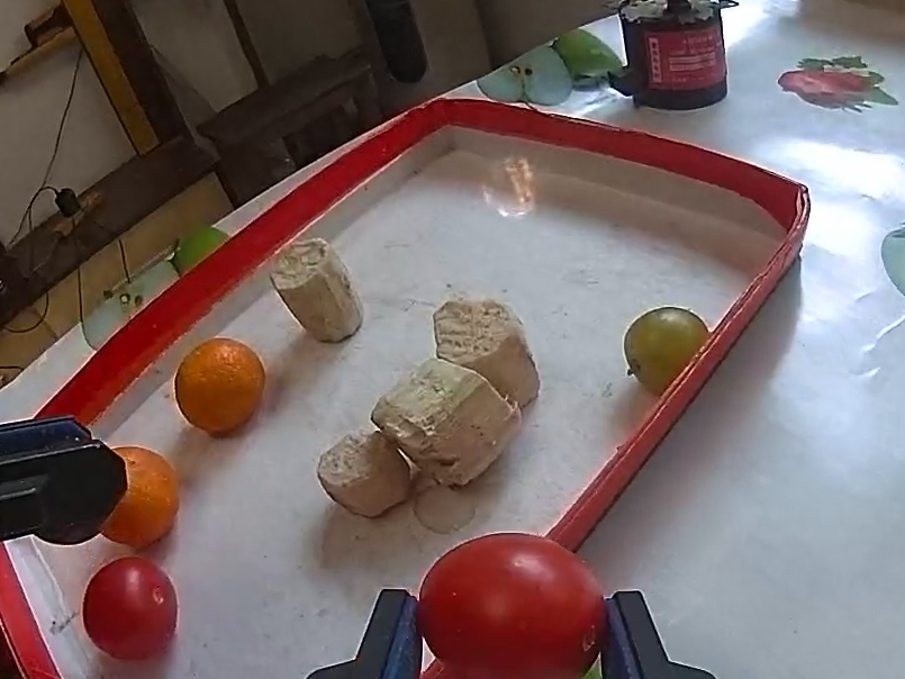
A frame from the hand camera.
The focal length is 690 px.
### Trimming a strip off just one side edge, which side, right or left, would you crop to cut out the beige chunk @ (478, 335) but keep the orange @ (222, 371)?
right

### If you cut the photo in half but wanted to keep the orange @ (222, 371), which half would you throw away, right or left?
right

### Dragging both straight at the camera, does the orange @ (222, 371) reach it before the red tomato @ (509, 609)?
no

